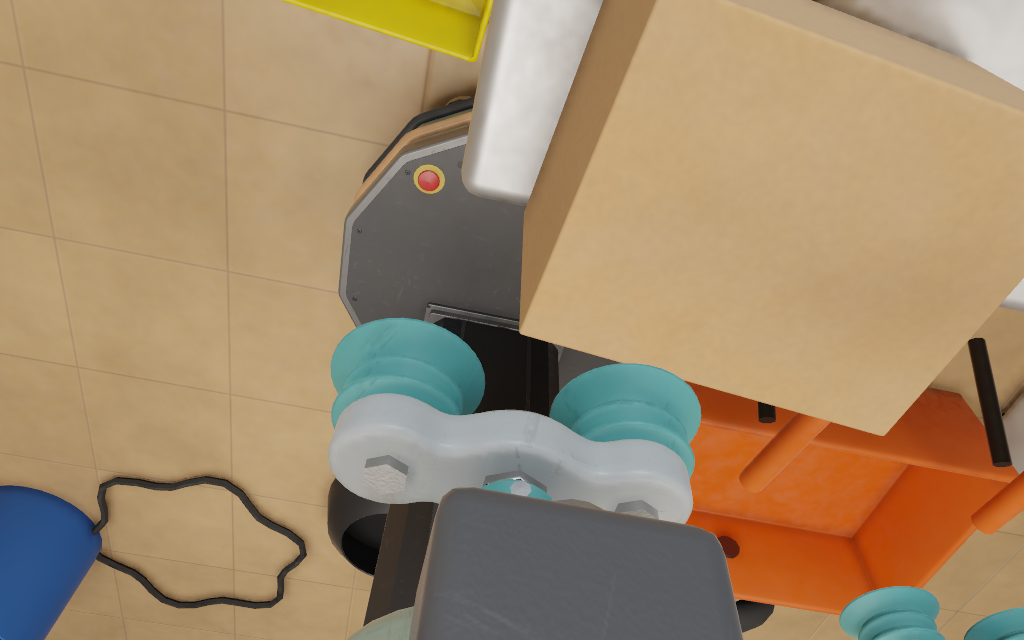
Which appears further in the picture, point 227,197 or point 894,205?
point 227,197

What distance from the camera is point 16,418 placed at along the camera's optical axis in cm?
175.5

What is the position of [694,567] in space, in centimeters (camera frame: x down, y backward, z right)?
(2.5, -7.3, 1.9)

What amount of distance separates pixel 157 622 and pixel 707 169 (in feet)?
8.240

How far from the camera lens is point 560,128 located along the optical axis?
427 millimetres

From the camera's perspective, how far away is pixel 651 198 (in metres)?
0.324

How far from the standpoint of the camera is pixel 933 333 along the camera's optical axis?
36.2cm

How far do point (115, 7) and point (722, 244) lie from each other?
49.10 inches

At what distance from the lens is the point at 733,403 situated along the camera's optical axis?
1395 millimetres

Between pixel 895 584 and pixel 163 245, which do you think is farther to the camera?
pixel 895 584

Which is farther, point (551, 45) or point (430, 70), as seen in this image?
point (430, 70)

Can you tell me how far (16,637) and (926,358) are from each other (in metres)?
2.070

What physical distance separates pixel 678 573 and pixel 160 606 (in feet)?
8.384

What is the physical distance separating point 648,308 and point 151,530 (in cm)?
204.6

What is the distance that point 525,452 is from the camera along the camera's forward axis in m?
0.127

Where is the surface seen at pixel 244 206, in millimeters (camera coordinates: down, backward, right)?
(-223, -1398, -527)

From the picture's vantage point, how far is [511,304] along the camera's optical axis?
1.204 meters

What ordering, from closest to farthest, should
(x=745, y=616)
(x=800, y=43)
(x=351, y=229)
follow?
1. (x=800, y=43)
2. (x=351, y=229)
3. (x=745, y=616)

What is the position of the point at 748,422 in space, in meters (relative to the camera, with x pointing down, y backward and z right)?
(0.196, -1.356, 0.452)

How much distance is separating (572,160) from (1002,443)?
126.3 centimetres

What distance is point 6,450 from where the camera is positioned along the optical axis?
1823mm

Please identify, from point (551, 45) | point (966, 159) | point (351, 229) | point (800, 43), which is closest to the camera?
point (800, 43)

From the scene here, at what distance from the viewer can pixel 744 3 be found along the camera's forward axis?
0.928ft
